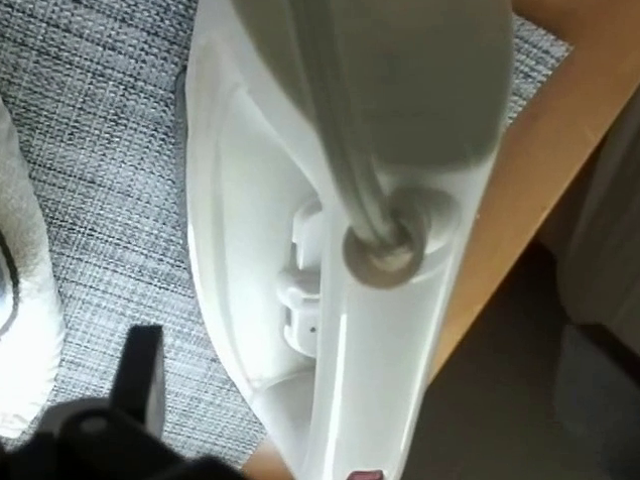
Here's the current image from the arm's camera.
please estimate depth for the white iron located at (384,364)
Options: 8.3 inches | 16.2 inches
8.3 inches
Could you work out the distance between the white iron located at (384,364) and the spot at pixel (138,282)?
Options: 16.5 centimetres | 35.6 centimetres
16.5 centimetres
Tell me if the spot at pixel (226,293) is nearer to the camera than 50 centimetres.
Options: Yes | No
Yes
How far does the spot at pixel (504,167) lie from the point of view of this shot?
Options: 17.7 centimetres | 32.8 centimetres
32.8 centimetres
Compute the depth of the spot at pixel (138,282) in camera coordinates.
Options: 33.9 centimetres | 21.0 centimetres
33.9 centimetres
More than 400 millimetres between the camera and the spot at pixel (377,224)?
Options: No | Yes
No
